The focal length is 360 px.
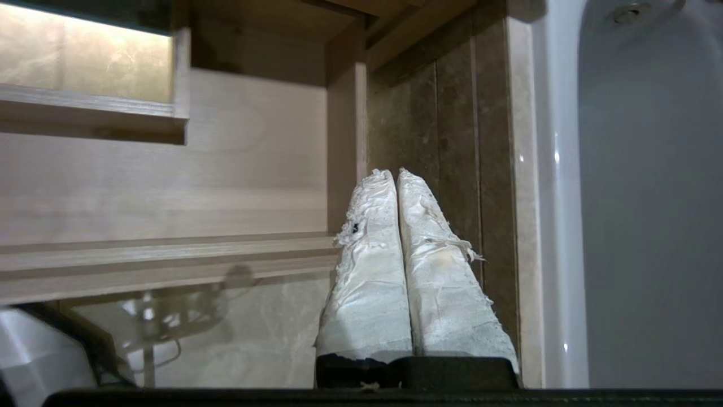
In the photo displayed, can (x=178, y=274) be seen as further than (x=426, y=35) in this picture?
No

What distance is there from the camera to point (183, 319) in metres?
0.77

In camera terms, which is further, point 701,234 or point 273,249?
point 701,234

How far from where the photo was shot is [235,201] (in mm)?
604

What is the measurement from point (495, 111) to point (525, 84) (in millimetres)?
45

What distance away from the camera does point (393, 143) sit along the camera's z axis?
0.66 metres

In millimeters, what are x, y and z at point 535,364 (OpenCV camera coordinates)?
(223, 208, 471)

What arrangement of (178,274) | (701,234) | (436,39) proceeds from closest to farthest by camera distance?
(178,274)
(436,39)
(701,234)

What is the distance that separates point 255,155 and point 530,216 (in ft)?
1.45

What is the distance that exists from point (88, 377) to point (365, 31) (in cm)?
67.2

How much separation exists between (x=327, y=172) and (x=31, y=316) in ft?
1.58

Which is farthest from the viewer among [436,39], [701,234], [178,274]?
[701,234]

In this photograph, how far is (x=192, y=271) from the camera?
1.364 feet

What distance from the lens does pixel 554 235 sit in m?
0.44

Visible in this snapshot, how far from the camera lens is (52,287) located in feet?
1.11

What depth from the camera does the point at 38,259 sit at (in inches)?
15.24

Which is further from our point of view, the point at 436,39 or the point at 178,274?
the point at 436,39

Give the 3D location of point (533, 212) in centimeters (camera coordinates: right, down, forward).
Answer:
(21.4, 1.0, 45.9)

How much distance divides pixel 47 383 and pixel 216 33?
56.2 centimetres

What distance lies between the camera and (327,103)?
67.4 centimetres

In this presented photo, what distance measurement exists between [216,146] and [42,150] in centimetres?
22.0

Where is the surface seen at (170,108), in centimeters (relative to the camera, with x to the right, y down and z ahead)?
(-24.5, -12.2, 46.0)

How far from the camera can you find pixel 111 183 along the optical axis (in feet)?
1.70
